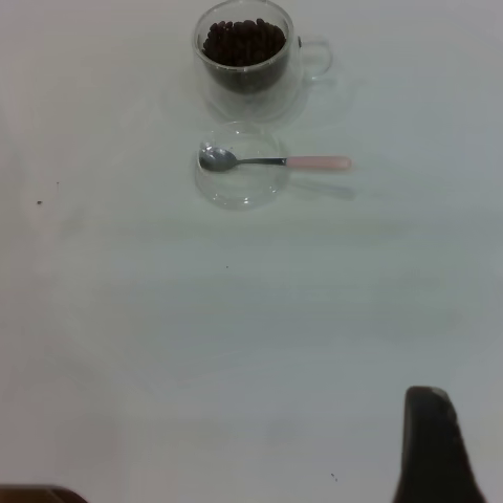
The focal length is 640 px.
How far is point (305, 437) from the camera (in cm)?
46.2
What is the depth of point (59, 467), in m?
0.461
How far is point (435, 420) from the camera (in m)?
0.109
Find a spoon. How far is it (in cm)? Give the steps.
Pixel: (218, 159)
Edge pixels: (198, 157), (347, 169)
Apparent span = √((347 - 198)² + (169 - 157)²) = 149 px
True span ≈ 13.5 cm
Depth = focal length × true span / apparent span = 640 × 13.5 / 149 = 58.0 cm
